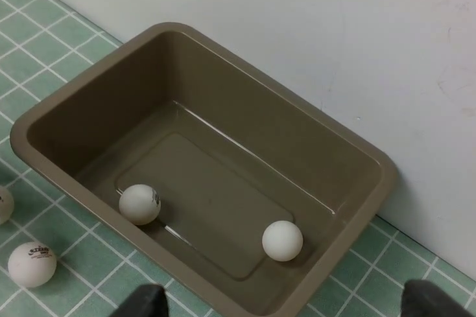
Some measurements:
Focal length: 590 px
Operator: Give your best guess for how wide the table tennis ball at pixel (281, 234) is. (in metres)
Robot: Approx. 0.039 m.
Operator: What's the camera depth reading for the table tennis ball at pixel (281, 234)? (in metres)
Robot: Approx. 0.566 m.
